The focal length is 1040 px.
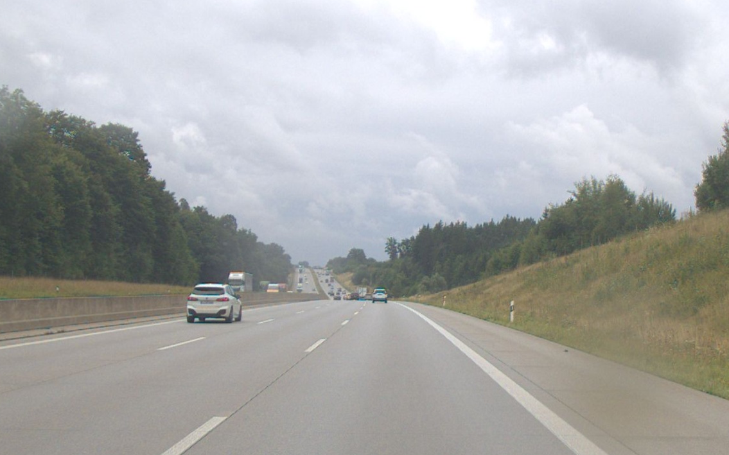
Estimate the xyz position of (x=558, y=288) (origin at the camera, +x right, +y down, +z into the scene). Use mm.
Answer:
(13225, 3957, 69995)

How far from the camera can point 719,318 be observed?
31057 mm

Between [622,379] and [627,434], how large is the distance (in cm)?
666

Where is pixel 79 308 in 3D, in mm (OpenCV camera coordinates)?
(-10239, 2801, 37904)

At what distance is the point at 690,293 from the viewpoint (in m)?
37.4

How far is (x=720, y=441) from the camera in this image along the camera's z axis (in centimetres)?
1028

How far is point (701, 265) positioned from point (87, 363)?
106 feet

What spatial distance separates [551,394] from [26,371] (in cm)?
898

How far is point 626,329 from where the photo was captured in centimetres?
3762

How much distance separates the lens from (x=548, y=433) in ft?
35.6

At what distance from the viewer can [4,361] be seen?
20.6 metres

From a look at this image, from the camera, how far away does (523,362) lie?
21.3 metres

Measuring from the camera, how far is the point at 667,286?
44.3 meters

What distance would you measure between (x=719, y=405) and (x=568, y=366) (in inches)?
262

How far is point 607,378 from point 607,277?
1811 inches

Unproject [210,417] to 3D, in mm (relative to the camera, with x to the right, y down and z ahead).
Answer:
(-1770, 2101, 12044)

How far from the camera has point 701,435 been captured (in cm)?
1075
